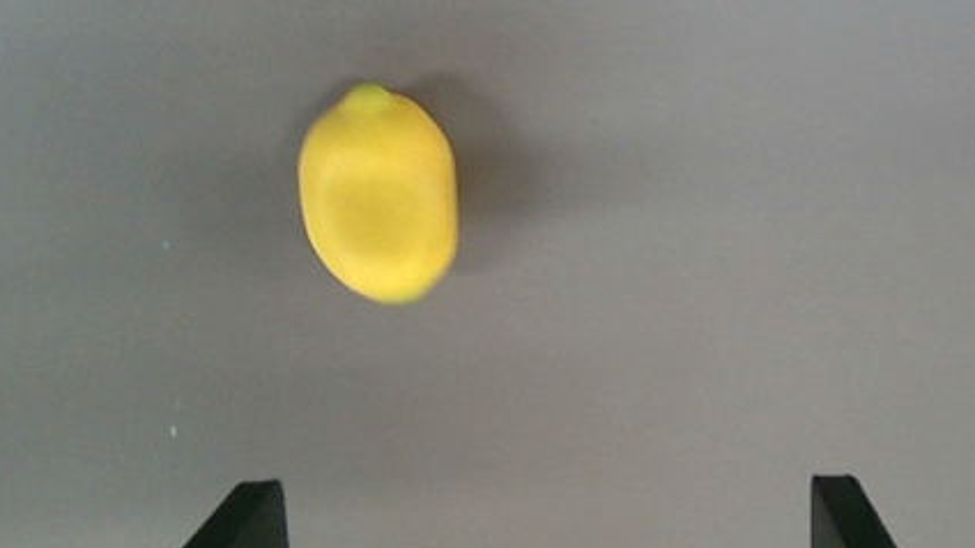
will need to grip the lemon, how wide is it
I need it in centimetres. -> 6.0 centimeters
